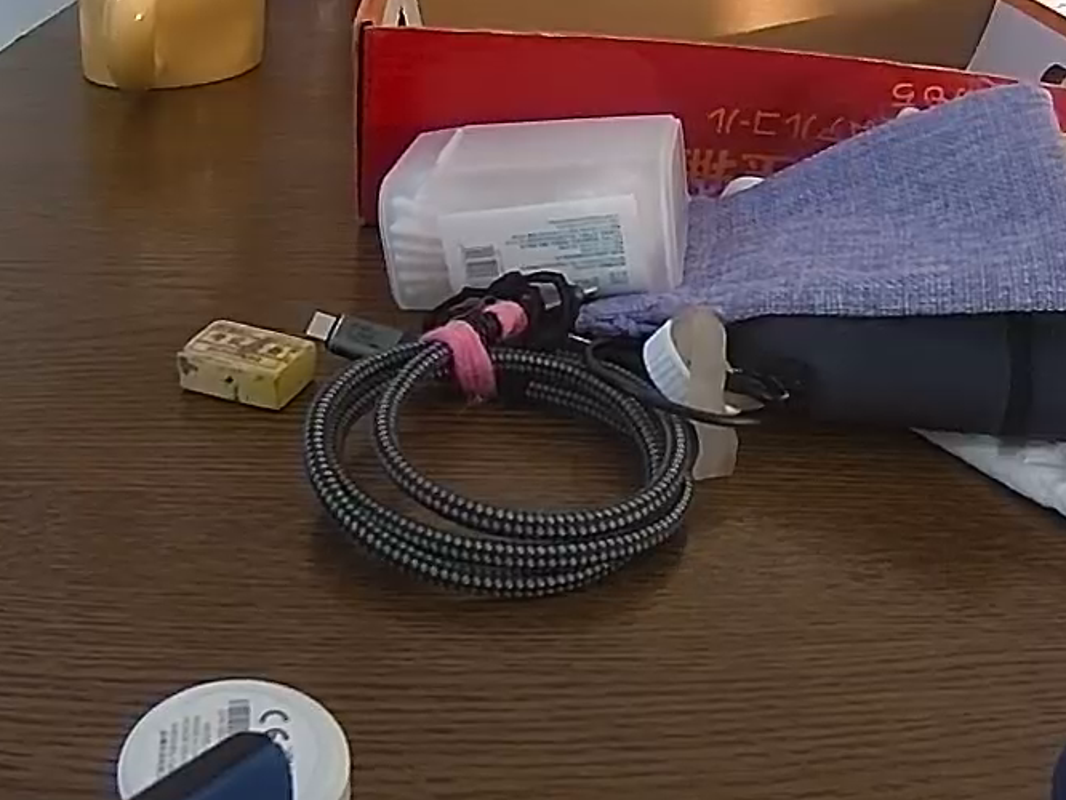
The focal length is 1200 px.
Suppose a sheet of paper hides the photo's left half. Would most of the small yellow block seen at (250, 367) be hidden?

yes

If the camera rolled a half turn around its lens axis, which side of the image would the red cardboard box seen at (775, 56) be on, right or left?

left

